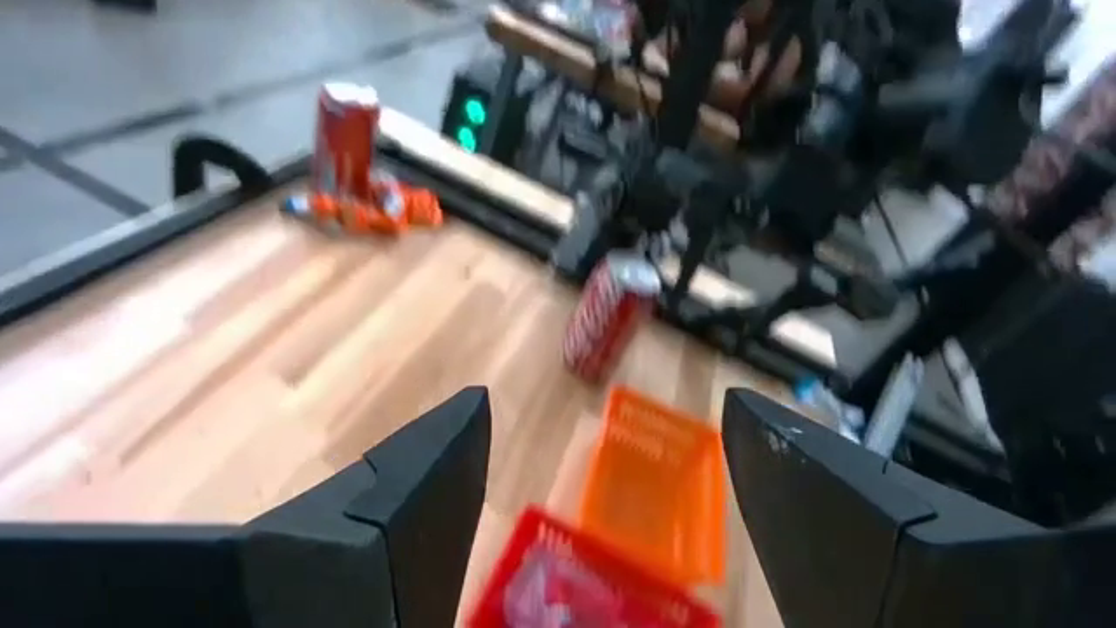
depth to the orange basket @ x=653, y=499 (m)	0.502
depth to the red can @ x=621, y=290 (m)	0.523
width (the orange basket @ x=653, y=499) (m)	0.117
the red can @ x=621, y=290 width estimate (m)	0.061
